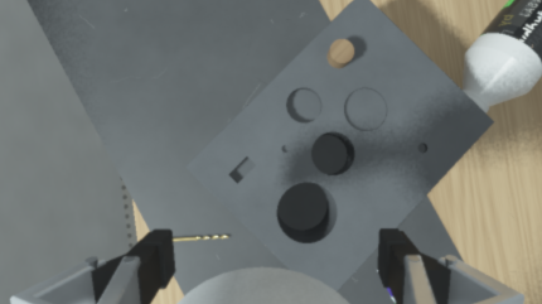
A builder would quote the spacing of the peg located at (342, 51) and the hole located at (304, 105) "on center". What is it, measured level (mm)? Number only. 45
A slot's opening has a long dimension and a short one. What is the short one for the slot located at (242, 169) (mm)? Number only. 9
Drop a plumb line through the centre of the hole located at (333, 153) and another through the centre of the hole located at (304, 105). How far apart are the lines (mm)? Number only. 41
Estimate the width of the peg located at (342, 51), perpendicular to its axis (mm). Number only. 17
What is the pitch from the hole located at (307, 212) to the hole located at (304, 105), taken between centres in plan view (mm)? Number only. 78
